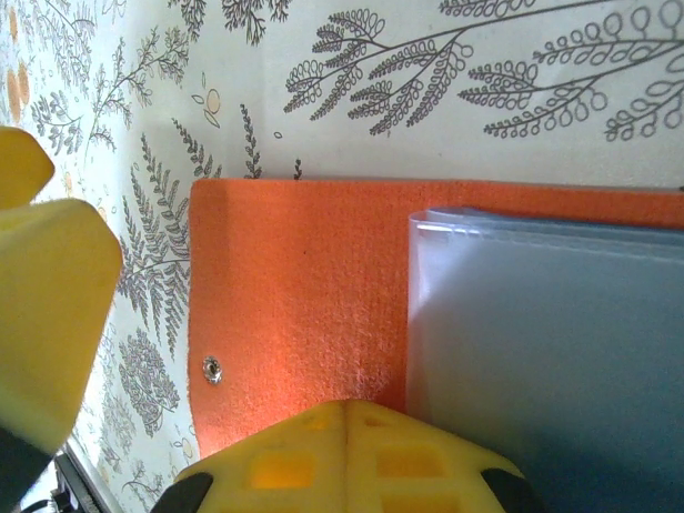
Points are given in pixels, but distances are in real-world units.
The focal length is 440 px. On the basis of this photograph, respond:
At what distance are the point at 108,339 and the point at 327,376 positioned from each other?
0.639 feet

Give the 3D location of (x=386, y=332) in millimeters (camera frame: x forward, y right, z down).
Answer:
(88, 9, 15)

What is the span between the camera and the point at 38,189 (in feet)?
0.415

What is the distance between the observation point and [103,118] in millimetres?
199

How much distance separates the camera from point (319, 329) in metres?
0.101

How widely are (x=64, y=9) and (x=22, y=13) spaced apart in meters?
0.092

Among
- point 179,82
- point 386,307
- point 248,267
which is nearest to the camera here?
point 386,307

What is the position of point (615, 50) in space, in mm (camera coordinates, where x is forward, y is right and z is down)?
(59, 37, -28)

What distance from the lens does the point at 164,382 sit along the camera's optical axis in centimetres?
19.4

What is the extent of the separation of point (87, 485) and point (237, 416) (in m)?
0.316

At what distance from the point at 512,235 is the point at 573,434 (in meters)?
0.032

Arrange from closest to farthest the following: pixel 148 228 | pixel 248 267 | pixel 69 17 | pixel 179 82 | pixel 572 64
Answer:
1. pixel 572 64
2. pixel 248 267
3. pixel 179 82
4. pixel 148 228
5. pixel 69 17

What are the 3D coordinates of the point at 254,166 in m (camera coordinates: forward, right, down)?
(0.121, -0.024, -0.025)

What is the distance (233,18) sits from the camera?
118 millimetres

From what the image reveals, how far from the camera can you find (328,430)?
0.076 meters

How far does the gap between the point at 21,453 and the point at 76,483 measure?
375 mm

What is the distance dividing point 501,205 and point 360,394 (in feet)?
0.166

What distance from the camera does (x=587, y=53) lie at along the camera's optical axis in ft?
0.200

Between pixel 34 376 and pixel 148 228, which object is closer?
pixel 34 376

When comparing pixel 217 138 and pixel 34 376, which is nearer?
pixel 34 376

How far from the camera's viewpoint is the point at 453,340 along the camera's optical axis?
0.076 metres

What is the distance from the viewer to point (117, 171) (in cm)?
19.6

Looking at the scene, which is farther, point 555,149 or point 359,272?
point 359,272
